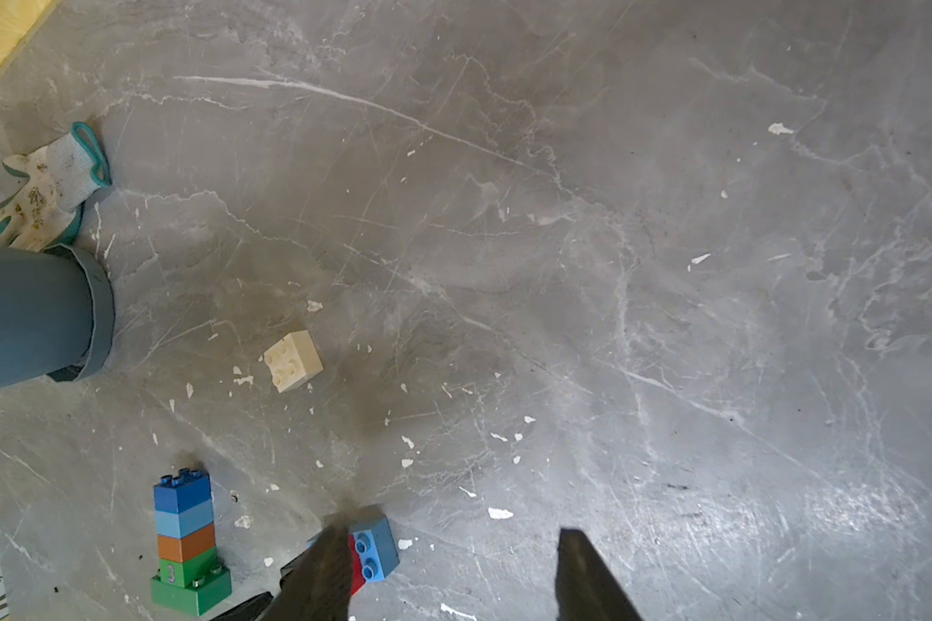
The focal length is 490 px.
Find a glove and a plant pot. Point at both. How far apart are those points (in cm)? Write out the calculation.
Glove: pixel (33, 220), depth ≈ 53.1 cm
Plant pot: pixel (24, 322), depth ≈ 43.5 cm
Offset across the image ≈ 12.0 cm
Depth offset = 53.1 - 43.5 = 9.6 cm
Distance = sqrt(offset across the image^2 + depth offset^2) = sqrt(12.0^2 + 9.6^2) = 15.4 cm
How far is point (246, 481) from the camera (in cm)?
41.4
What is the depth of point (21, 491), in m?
0.592
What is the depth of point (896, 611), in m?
0.226
